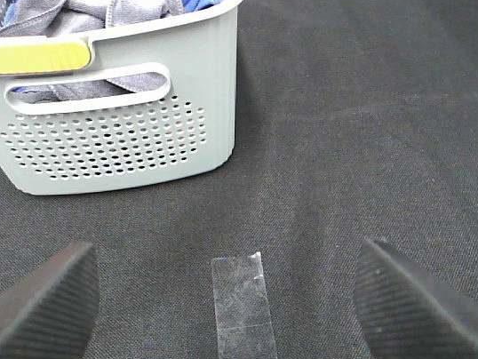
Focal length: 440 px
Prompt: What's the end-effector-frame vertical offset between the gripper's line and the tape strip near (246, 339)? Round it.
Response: Down: 18 centimetres.

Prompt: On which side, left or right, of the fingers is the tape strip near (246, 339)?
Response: Right.

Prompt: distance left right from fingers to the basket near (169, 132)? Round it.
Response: Left: 5 centimetres.

